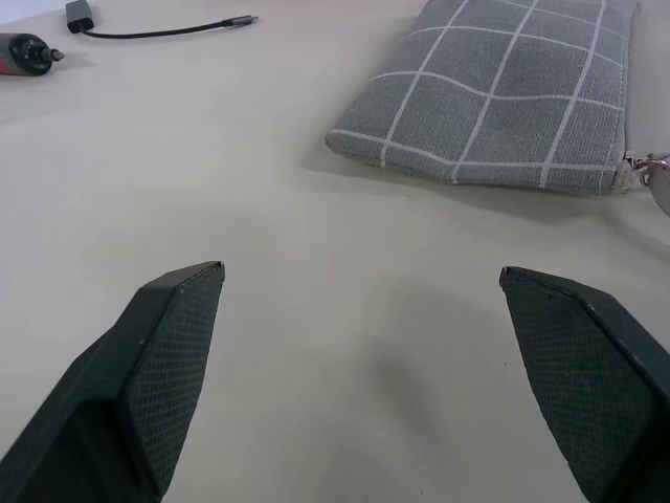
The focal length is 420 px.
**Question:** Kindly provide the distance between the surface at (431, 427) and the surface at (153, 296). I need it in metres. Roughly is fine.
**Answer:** 0.09 m

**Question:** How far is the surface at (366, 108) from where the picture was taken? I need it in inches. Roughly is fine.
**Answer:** 9 in

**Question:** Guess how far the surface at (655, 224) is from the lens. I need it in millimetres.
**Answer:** 170 mm

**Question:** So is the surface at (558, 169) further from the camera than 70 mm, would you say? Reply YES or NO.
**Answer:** YES

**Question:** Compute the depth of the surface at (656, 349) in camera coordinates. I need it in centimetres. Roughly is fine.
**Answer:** 6 cm

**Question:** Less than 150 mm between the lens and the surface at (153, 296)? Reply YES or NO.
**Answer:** YES

